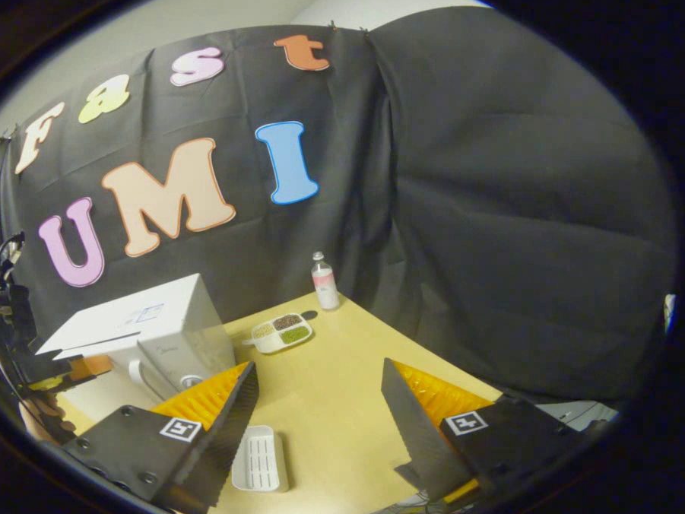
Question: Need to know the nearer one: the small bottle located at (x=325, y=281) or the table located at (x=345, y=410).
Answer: Should be the table.

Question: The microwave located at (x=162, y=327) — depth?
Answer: The camera is 269 mm from the microwave located at (x=162, y=327).

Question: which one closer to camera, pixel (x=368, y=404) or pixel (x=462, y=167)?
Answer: Pretty sure it's pixel (x=368, y=404).

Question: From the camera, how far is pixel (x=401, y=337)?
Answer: It's about 525 mm away.

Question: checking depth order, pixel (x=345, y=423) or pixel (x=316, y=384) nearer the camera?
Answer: Closer: pixel (x=345, y=423)

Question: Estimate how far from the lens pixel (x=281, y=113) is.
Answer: That's 657 mm.

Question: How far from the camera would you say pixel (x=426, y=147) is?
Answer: 725 mm, roughly.

